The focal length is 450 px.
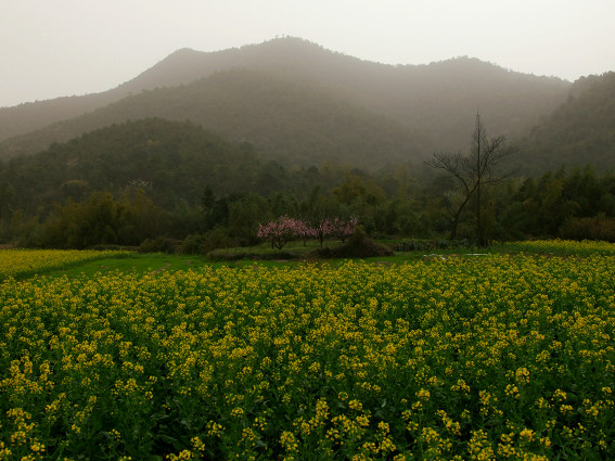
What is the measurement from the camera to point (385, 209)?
49.3 m

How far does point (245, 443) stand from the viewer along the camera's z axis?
5.39m

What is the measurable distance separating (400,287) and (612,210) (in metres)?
37.8

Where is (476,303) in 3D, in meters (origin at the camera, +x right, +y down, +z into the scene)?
(4.53, 1.94, 12.01)

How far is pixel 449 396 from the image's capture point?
263 inches

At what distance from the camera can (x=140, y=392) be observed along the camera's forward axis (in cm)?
665

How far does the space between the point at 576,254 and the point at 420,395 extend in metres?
24.7

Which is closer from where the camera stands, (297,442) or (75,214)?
(297,442)

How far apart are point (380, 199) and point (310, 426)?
55465 mm

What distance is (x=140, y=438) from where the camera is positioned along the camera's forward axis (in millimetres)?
5921

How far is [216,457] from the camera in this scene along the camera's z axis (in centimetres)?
604

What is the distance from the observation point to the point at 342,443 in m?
5.78

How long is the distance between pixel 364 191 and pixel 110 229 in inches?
1285

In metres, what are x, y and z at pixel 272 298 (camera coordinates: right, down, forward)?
(-0.98, 1.94, 12.77)

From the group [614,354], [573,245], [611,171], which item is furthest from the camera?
[611,171]

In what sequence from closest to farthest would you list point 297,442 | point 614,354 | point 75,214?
point 297,442 < point 614,354 < point 75,214

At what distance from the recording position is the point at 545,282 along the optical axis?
13889 mm

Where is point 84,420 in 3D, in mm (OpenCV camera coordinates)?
(-2851, 2421, 5797)

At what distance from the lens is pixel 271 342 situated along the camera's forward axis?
29.1ft

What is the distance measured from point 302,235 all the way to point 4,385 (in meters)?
34.4

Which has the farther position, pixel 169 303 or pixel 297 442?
pixel 169 303

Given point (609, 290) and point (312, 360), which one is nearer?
point (312, 360)

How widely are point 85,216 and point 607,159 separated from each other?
80.0 m
